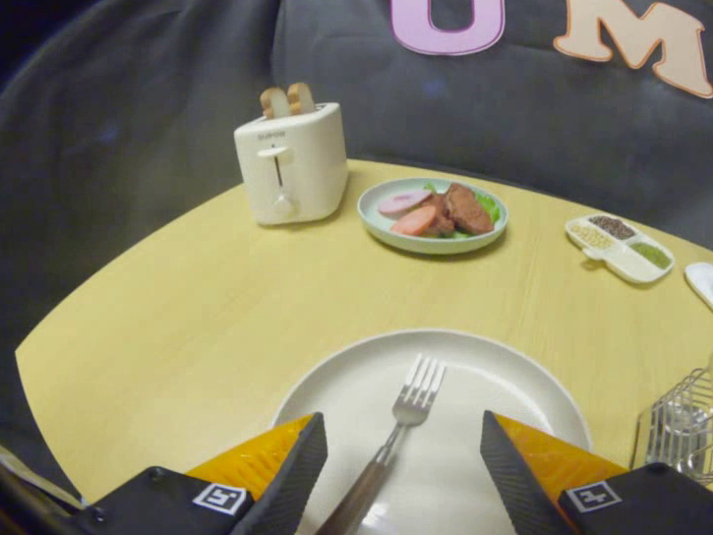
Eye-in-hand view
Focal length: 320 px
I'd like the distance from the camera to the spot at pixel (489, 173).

Approximately 0.67m.

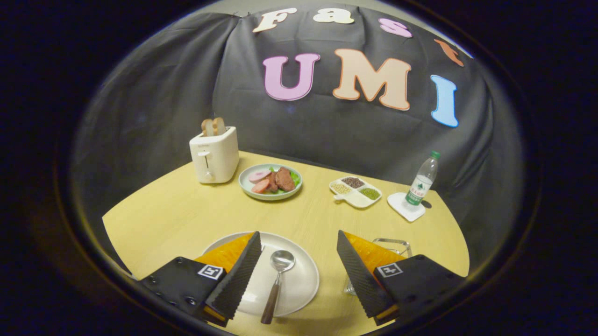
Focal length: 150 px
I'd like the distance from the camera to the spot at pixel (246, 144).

Approximately 0.85m.

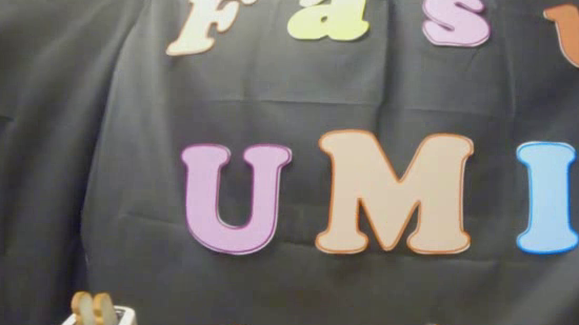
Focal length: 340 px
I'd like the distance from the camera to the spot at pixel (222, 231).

Approximately 0.87m.

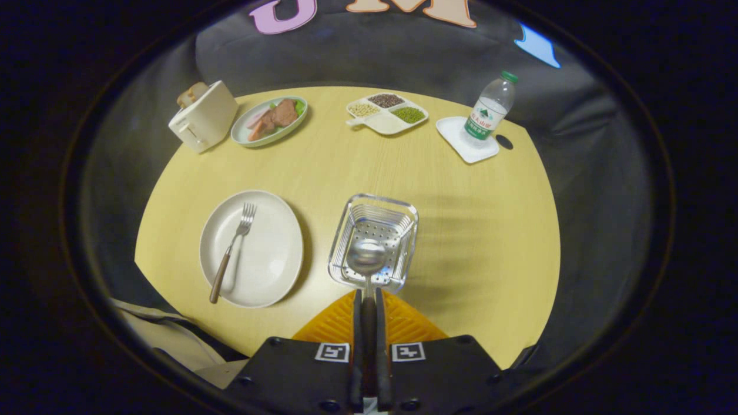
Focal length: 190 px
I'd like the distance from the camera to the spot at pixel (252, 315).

Approximately 0.23m.

